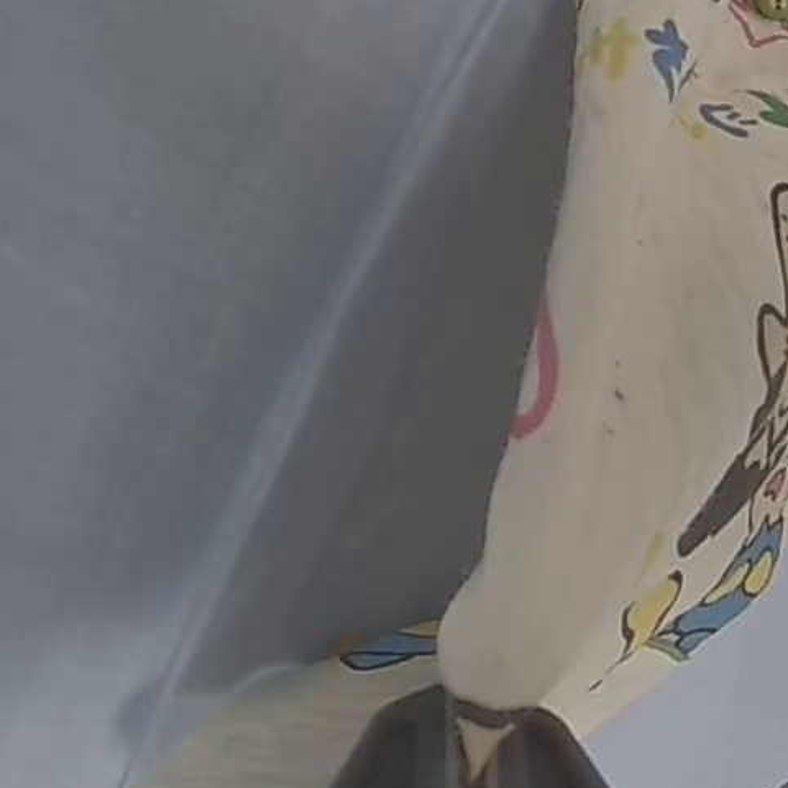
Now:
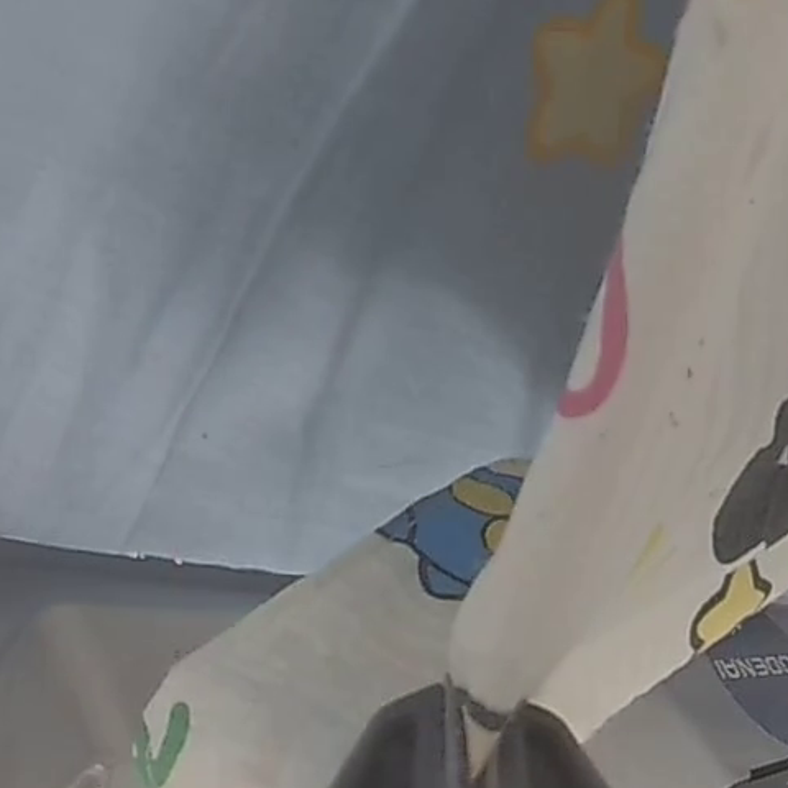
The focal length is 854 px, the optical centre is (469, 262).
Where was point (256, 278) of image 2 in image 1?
out of view
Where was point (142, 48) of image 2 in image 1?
out of view
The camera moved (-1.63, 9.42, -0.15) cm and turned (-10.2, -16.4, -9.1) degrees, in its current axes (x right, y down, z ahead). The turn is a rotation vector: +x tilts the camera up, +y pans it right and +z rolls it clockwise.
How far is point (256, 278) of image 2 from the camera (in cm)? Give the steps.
In image 1: out of view, so can't triangulate
Depth by eye ~ 15.5 cm
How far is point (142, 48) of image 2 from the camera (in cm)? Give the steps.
In image 1: out of view, so can't triangulate
Depth by eye ~ 12.6 cm
